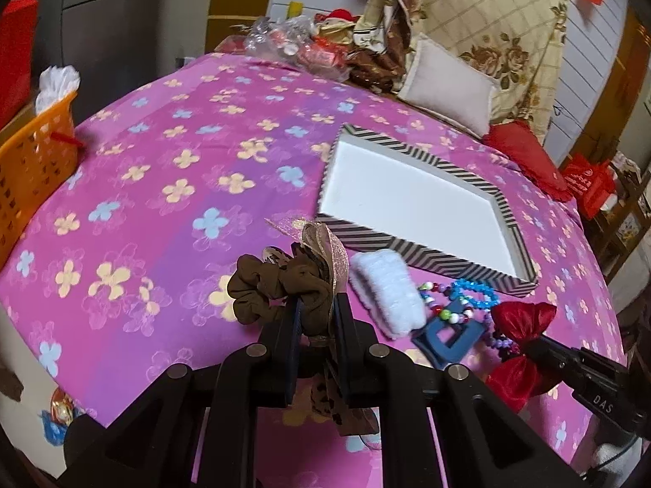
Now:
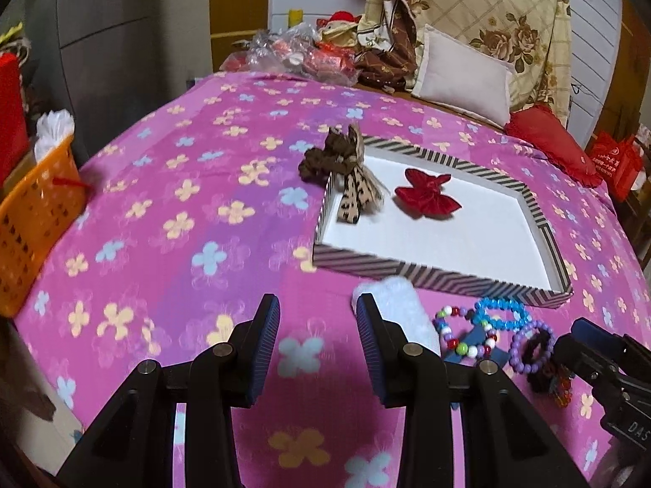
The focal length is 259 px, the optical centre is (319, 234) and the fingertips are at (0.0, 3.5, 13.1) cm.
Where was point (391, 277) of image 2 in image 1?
[383, 249]
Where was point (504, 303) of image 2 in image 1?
[477, 285]
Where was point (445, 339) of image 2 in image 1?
[429, 306]
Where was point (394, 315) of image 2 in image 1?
[388, 281]
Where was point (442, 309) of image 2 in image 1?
[424, 283]
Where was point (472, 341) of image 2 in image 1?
[452, 309]
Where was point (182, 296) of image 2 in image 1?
[183, 257]
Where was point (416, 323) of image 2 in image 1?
[405, 290]
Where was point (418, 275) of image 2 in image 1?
[406, 250]
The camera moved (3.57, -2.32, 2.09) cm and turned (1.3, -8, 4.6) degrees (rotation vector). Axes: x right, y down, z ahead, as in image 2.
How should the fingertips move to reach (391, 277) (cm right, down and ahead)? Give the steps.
Match in image 1: (383, 249)
Lens distortion: small
Without the rotation = (383, 249) rotated by (-1.3, 8, -4.6) degrees = (424, 249)
Parallax in x = 424 - 391 = 33 px
Pixels from centre = 424 - 319 = 105 px
Depth = (focal length · move right - pixels from centre · move ahead) / parallax = (259 · 3.57 - 105 · 2.09) / 33 = (924.63 - 219.45) / 33 = 705.18 / 33 = 21.4 cm
Right of the camera ≈ 6.2 cm
Down from the camera ≈ 3.7 cm
From the fingertips = (right, down, depth) - fingertips = (6.2, 3.7, 21.4) - (0.0, 3.5, 13.1) = (6.2, 0.2, 8.3) cm
Would closing now pinch that exact spot? no
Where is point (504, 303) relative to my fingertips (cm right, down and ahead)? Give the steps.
Match in image 1: (477, 285)
Lens distortion: too large to triangulate
Depth by eye ≈ 22.3 cm
Right of the camera ≈ 20.3 cm
Down from the camera ≈ 7.5 cm
From the fingertips = (right, down, depth) - fingertips = (20.3, 7.5, 22.3) - (0.0, 3.5, 13.1) = (20.3, 4.0, 9.2) cm
Would closing now pinch that exact spot? no
